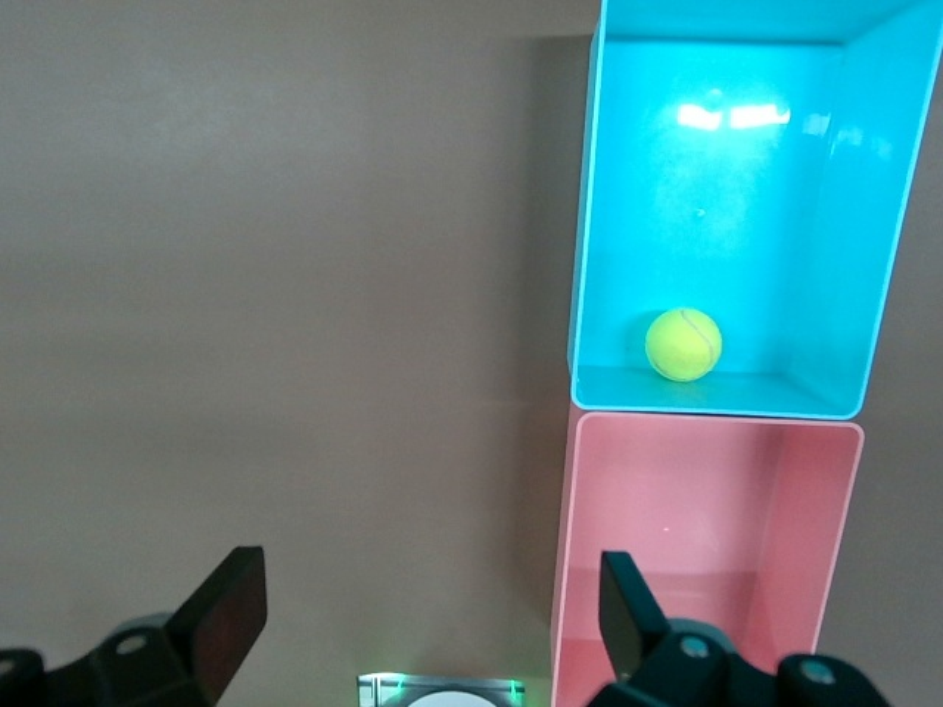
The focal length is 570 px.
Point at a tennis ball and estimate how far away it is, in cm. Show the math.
Location: (682, 342)
Edge pixels: (646, 344), (721, 344)
Size in pixels = 721 - 646 = 75 px
True size: about 6.4 cm
Depth = focal length * true size / size in pixels = 570 * 6.4 / 75 = 48.6 cm
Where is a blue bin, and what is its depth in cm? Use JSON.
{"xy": [755, 125], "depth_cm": 50.6}
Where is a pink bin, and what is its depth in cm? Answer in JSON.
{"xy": [728, 507], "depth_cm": 59.7}
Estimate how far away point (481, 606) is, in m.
0.635
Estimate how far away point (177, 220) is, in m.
0.538
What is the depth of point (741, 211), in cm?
52.5
